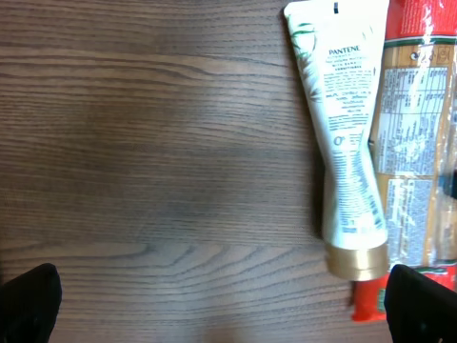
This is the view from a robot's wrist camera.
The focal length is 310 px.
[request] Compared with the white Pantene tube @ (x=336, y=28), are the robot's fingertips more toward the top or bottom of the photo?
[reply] bottom
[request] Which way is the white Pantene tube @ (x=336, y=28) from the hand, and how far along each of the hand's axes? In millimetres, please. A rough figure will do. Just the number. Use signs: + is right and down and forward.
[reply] 85, -68, 174
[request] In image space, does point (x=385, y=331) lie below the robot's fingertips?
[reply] yes
